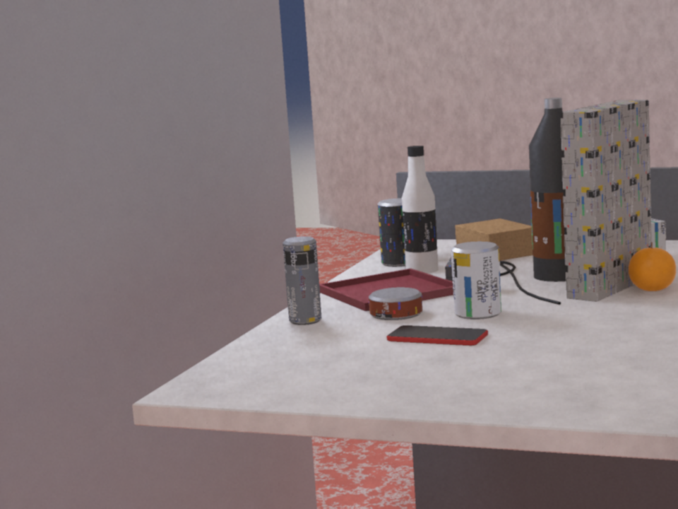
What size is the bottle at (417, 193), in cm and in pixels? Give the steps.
Physical size ≈ 23.1 cm
Opposite edges: (415, 145), (422, 272)
Apparent size = √((422 - 415)² + (272 - 145)²) = 127 px
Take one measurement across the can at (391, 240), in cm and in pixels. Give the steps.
Physical size ≈ 12.7 cm
Opposite edges: (389, 199), (393, 266)
Apparent size = √((393 - 389)² + (266 - 199)²) = 67 px
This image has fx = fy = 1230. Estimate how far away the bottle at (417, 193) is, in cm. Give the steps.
Depth = focal length · physical size / apparent size = 1230 · 23.1 / 127 = 223.7 cm
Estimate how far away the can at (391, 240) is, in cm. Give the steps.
Depth = focal length · physical size / apparent size = 1230 · 12.7 / 67 = 233.1 cm
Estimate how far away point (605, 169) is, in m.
1.957
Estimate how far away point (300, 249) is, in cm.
192.2
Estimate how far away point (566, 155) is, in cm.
195.2
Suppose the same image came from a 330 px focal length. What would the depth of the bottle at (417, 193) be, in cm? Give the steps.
Depth = focal length · physical size / apparent size = 330 · 23.1 / 127 = 60.0 cm
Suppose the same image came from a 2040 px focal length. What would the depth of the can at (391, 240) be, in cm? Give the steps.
Depth = focal length · physical size / apparent size = 2040 · 12.7 / 67 = 386.7 cm
